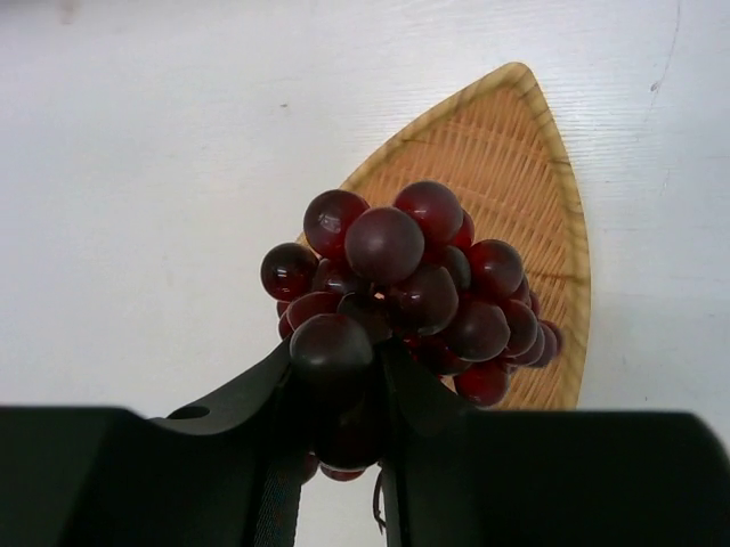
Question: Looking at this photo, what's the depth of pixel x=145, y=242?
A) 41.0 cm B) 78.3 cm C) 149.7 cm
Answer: A

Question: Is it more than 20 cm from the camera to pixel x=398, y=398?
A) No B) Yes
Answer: A

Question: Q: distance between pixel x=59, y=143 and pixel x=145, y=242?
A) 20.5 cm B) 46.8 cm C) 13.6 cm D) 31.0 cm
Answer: C

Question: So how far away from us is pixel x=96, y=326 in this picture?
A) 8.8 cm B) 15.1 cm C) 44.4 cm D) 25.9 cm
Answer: C

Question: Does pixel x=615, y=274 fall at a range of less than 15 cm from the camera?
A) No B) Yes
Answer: A

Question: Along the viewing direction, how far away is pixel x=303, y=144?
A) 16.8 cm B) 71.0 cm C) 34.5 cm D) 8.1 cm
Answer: C

